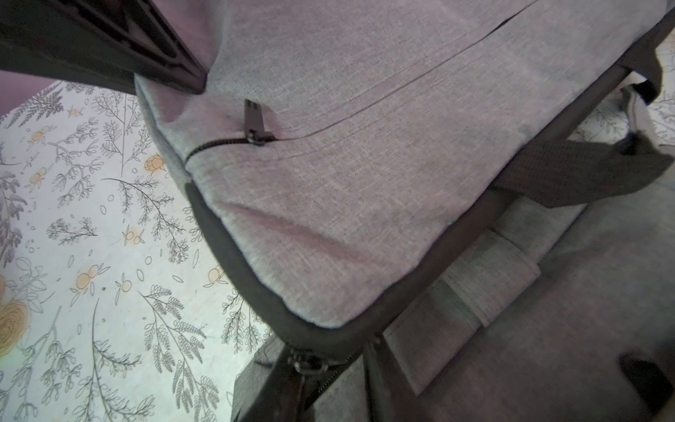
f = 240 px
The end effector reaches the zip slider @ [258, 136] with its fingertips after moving 3.2 centimetres left, 6.8 centimetres up and 3.8 centimetres forward.
